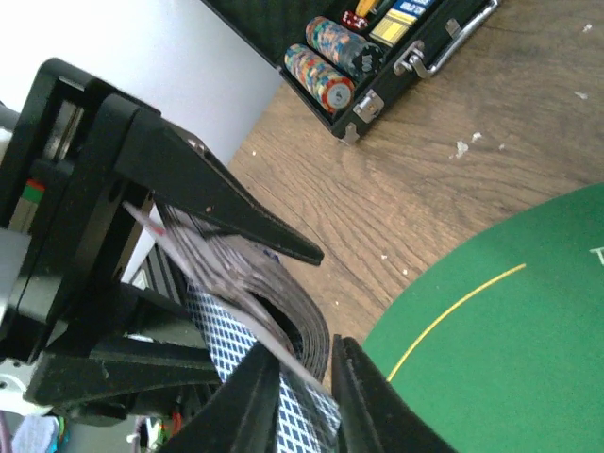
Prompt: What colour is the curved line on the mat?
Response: Yellow.

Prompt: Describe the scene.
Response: Black gripper fingers hold a bent stack of playing cards above a wooden surface. A green mat with a curved yellow line lies at the right, and an open black case holding stacks of chips sits at the top. Some blurry clutter is visible at the lower left.

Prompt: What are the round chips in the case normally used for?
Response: Betting in games like poker.

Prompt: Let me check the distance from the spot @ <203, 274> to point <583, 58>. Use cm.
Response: 32.3

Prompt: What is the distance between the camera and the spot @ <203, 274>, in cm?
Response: 9.5

